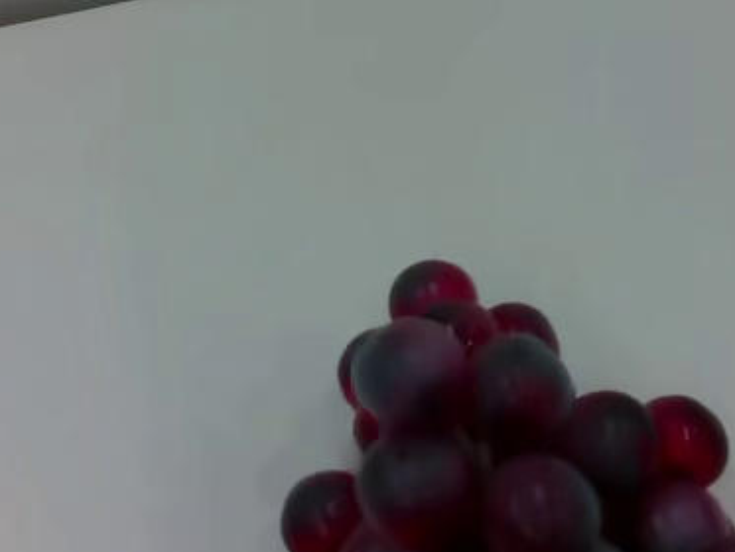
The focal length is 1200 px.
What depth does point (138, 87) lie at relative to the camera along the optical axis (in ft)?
1.313

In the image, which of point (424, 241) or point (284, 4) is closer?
point (424, 241)

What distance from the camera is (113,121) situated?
388 mm

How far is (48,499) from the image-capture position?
28.4 centimetres

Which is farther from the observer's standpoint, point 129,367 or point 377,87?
point 377,87

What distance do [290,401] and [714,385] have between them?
10.2 cm

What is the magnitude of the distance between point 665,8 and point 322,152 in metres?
0.130

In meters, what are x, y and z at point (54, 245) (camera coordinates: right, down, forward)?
(-0.092, -0.009, 0.348)

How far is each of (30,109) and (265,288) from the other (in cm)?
12.4

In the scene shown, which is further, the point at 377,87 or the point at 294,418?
the point at 377,87

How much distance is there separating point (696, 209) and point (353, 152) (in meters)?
0.101

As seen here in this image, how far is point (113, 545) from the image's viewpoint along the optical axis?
10.78 inches

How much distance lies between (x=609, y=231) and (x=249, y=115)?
0.123m

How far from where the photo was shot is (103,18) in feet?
1.415

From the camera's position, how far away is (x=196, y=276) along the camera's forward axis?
1.094ft

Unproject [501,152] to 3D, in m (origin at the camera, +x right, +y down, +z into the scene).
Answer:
(0.040, -0.037, 0.361)

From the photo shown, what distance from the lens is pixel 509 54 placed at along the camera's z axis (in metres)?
0.395

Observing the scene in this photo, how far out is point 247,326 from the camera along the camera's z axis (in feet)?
1.045

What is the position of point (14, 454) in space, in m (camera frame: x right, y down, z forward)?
(-0.087, 0.044, 0.294)

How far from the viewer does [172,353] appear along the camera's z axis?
31.4 centimetres

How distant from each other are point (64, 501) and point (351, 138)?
5.75 inches
